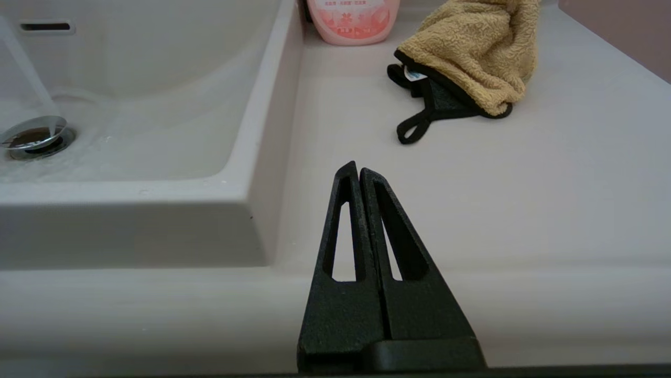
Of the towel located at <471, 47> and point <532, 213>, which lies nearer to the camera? Point <532, 213> is closest.
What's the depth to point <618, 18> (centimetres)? Around 48.1 centimetres.
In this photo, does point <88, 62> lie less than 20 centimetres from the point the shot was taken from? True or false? false
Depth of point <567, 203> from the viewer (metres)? It's 0.238 metres away.
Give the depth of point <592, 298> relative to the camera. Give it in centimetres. Approximately 18.5 centimetres.
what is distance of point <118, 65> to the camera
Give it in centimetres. About 40.6 centimetres from the camera.
